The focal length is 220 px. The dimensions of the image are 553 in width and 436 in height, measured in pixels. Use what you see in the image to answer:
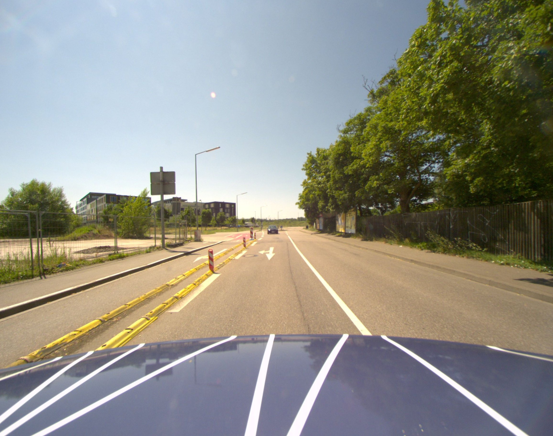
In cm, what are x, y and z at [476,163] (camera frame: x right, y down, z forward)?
(609, -163, 681)

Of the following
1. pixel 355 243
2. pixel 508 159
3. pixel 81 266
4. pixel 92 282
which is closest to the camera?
pixel 508 159

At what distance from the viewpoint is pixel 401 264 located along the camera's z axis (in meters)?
8.81

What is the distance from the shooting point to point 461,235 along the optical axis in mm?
9383

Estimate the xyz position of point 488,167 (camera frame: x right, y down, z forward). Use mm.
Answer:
(5686, -1331, 5993)

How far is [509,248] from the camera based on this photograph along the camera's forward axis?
24.4 feet

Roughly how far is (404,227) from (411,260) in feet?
17.3

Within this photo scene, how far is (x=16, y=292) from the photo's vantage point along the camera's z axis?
5.40 m

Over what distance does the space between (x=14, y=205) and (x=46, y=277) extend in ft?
130

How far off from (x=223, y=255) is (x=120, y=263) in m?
4.57

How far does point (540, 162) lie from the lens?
4853 millimetres

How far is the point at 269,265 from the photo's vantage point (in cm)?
863

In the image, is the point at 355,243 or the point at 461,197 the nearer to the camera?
the point at 461,197

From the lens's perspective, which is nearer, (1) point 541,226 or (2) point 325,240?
(1) point 541,226

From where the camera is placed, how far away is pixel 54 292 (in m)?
5.39

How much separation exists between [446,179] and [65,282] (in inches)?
552

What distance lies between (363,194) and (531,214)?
8637 mm

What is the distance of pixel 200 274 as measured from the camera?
24.6ft

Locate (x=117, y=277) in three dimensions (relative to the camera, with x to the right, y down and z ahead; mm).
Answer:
(-5243, 1966, 6984)

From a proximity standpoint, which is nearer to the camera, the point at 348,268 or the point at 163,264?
the point at 348,268

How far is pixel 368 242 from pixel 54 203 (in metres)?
44.7

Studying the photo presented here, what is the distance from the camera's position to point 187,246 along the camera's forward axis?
16.6m

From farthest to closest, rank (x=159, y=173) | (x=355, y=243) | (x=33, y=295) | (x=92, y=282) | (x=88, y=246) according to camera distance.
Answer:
1. (x=88, y=246)
2. (x=355, y=243)
3. (x=159, y=173)
4. (x=92, y=282)
5. (x=33, y=295)
